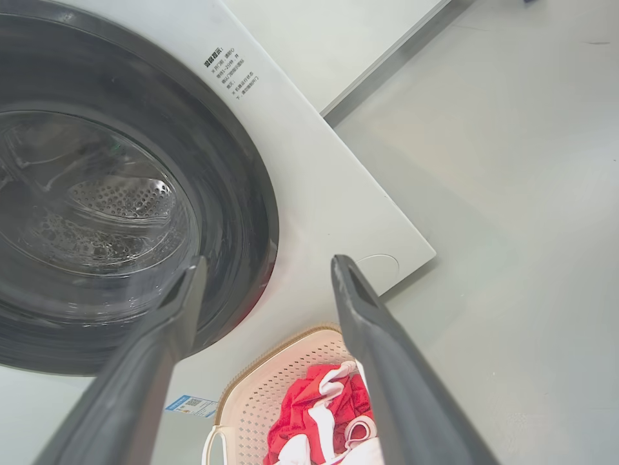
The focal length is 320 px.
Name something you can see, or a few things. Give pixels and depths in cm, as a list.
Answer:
- basket (280, 380): 51.8 cm

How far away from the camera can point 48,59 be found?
25.8 centimetres

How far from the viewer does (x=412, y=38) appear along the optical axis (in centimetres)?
97.5

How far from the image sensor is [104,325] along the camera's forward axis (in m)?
0.431

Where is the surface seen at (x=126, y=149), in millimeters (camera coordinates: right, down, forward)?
(-206, -94, 348)

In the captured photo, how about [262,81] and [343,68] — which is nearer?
[262,81]

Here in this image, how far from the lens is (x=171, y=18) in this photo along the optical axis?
0.279 metres

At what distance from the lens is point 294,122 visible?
1.182 ft

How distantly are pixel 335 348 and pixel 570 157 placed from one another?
0.473 meters

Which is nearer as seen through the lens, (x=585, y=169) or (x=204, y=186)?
(x=204, y=186)

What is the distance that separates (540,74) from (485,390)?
61.4 cm

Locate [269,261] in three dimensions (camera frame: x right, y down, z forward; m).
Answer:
(-0.054, 0.040, 0.427)

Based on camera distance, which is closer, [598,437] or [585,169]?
[598,437]

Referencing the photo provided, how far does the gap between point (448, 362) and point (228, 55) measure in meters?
0.481

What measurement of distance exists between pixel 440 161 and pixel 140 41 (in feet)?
1.995

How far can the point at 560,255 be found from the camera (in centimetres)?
45.7

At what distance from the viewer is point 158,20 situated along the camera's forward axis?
276 mm

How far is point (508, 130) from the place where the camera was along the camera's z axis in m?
0.641
